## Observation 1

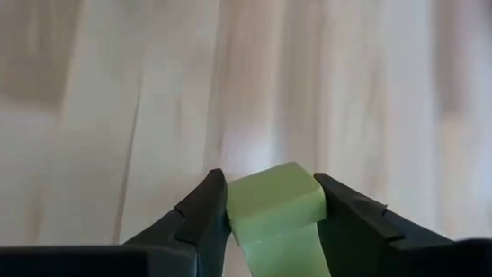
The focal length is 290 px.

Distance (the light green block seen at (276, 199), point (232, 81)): 12.4 centimetres
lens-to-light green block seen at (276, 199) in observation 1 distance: 8.8 centimetres
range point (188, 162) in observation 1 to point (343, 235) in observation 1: 12.4 centimetres
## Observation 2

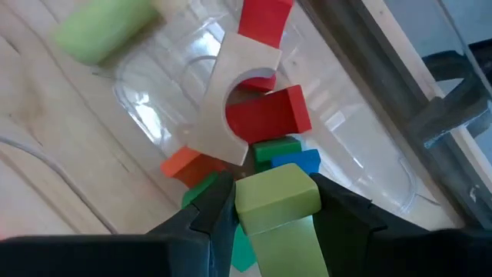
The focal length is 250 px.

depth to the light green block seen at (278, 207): 8.5 centimetres
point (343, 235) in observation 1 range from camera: 7.7 centimetres
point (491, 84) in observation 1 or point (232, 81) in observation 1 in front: point (232, 81) in observation 1
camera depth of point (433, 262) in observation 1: 4.6 centimetres
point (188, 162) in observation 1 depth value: 18.4 centimetres
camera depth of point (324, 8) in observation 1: 22.2 centimetres
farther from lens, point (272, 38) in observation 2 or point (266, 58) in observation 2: point (272, 38) in observation 2
